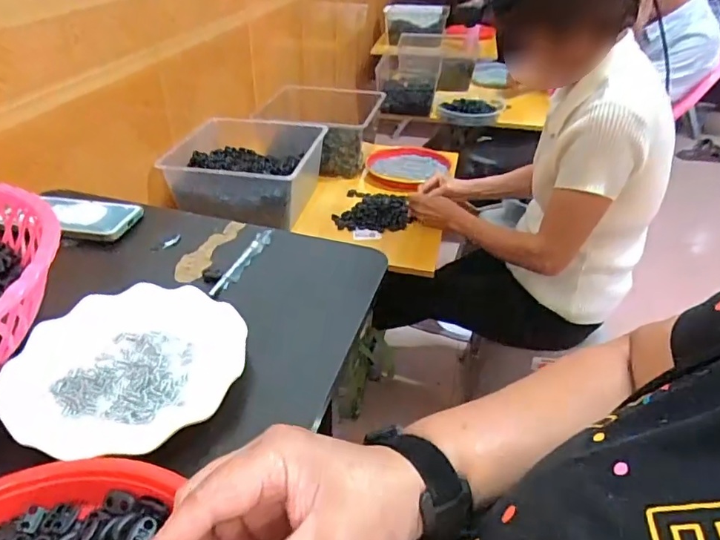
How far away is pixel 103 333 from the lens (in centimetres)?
44.7

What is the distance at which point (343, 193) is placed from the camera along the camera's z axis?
120.6 centimetres

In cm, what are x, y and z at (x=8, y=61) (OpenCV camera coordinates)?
(-46.8, -27.8, 64.9)

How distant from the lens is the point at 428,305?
44.83 inches

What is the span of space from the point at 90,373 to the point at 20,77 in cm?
49.9

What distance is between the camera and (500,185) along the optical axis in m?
1.163

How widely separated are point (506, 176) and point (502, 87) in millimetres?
857

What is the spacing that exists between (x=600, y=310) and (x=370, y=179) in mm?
579

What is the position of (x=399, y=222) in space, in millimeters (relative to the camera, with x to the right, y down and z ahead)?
(84, -103, 1104)

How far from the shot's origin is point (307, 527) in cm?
22.3

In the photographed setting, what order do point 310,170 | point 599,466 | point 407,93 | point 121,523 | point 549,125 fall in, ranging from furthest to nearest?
point 407,93 > point 310,170 > point 549,125 > point 121,523 > point 599,466

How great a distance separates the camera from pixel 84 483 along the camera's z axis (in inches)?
12.73

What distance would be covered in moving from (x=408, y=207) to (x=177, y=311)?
707mm

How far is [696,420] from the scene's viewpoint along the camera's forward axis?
212 mm

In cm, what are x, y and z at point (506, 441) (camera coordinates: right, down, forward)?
(8.5, 10.0, 30.3)

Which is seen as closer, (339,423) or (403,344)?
(339,423)

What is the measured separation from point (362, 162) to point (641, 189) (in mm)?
645

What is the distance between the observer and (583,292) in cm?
98.2

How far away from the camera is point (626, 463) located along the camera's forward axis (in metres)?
0.211

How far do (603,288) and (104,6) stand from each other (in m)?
0.987

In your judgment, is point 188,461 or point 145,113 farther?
point 145,113

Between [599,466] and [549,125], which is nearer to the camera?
[599,466]

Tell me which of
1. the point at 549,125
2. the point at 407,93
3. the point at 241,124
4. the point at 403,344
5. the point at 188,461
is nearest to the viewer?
the point at 188,461
